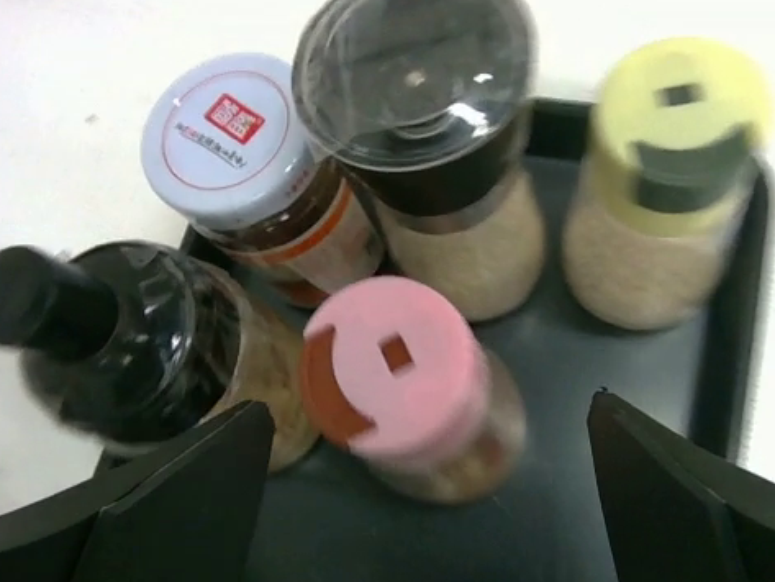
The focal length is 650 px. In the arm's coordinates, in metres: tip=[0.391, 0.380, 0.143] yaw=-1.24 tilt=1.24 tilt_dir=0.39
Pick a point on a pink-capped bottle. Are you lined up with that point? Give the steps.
Pink-capped bottle: pixel (402, 387)
Going straight down, the gripper lands at: (436, 421)
Error right in the picture ≈ -0.008 m
Error up in the picture ≈ 0.008 m
Picture right, in the arm's axes = (cos(yaw), sin(yaw)) = (cos(-1.24), sin(-1.24)) = (0.325, -0.946)
Picture up, in the arm's axes = (-sin(yaw), cos(yaw)) = (0.946, 0.325)
Move = error right · picture right + error up · picture up = -0.008 · (0.325, -0.946) + 0.008 · (0.946, 0.325) = (0.005, 0.010) m
Target = tip + move = (0.391, 0.380) + (0.005, 0.010) = (0.396, 0.390) m
Length of the move = √(0.005² + 0.010²) = 0.011 m
Lined up (within 0.02 m)? 0.011 < 0.02, so yes
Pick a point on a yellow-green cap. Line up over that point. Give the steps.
Yellow-green cap: pixel (682, 113)
Going straight down, the gripper lands at: (436, 421)
Error right in the picture ≈ 0.068 m
Error up in the picture ≈ 0.078 m
Picture right, in the arm's axes = (cos(yaw), sin(yaw)) = (cos(-1.24), sin(-1.24)) = (0.325, -0.946)
Picture up, in the arm's axes = (-sin(yaw), cos(yaw)) = (0.946, 0.325)
Move = error right · picture right + error up · picture up = 0.068 · (0.325, -0.946) + 0.078 · (0.946, 0.325) = (0.096, -0.039) m
Target = tip + move = (0.391, 0.380) + (0.096, -0.039) = (0.487, 0.341) m
Length of the move = √(0.096² + (-0.039)²) = 0.104 m
Lined up already (within 0.02 m)? 0.104 ≥ 0.02, so no
